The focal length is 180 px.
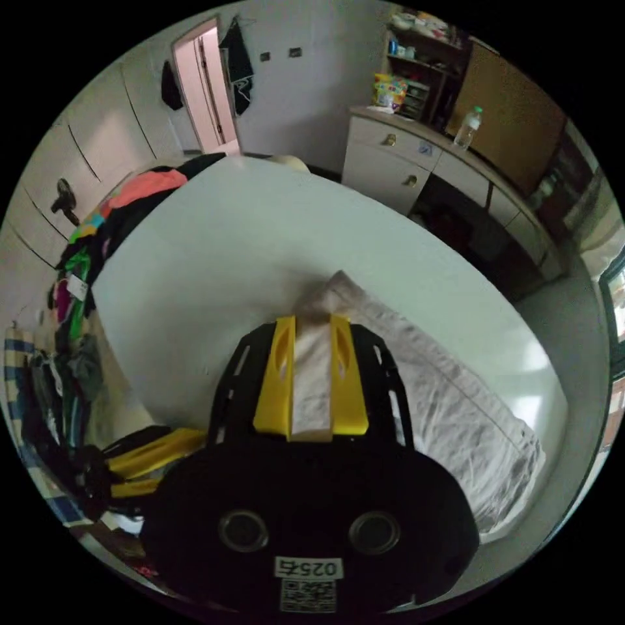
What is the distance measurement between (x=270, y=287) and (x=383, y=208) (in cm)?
25.0

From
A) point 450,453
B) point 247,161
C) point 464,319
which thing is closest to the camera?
point 450,453

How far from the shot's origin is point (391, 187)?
86.6 cm

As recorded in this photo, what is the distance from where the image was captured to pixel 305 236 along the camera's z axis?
0.842ft

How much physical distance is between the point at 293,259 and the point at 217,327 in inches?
5.27

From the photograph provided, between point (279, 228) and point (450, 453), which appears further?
point (279, 228)

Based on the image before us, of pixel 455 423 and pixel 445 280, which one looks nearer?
pixel 455 423

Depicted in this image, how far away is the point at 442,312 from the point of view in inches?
8.96

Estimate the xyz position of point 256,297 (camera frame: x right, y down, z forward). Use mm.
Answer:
(-74, -27, 224)

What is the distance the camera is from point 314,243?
252 millimetres

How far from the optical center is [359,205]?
28.6 centimetres

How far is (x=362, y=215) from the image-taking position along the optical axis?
0.909 feet

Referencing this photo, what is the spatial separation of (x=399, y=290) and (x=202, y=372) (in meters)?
0.28

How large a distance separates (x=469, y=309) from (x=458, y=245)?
1374 mm

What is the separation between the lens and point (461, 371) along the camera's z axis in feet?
0.64

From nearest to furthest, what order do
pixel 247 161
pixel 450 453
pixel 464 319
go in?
pixel 450 453, pixel 464 319, pixel 247 161

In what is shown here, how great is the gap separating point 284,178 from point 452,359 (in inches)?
17.17

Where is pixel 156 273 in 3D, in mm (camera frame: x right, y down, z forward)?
(-268, -77, 236)

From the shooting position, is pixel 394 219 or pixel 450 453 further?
pixel 394 219

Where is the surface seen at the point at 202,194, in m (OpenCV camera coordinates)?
(-0.242, -0.269, 0.298)

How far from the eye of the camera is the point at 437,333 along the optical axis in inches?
8.54

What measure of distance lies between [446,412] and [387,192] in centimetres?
118.7

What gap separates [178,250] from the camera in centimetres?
24.9
